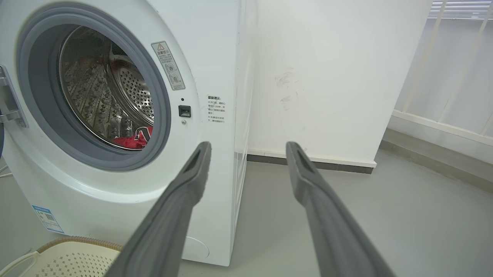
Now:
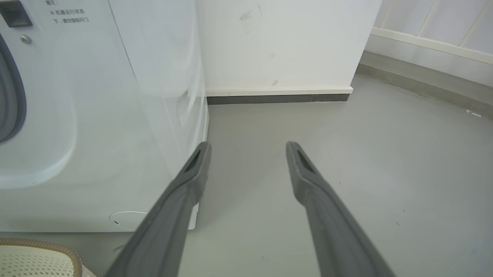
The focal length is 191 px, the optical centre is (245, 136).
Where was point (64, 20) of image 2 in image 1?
[212, 120]
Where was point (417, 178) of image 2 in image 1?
[438, 256]
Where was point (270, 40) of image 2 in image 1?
[304, 117]
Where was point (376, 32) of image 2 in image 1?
[398, 115]
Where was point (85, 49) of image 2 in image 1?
[216, 133]
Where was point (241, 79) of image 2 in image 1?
[277, 144]
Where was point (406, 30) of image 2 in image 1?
[428, 116]
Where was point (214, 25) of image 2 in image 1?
[262, 104]
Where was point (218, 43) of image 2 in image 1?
[263, 116]
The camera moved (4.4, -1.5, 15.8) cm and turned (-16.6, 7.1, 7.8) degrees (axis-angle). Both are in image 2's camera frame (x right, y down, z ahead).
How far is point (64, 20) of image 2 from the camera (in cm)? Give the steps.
In image 1: (212, 120)
Lens distortion: too large to triangulate
Depth by eye ≈ 15.2 cm
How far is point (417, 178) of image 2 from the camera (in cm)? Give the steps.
In image 1: (438, 256)
Lens distortion: too large to triangulate
Depth by eye ≈ 61.4 cm
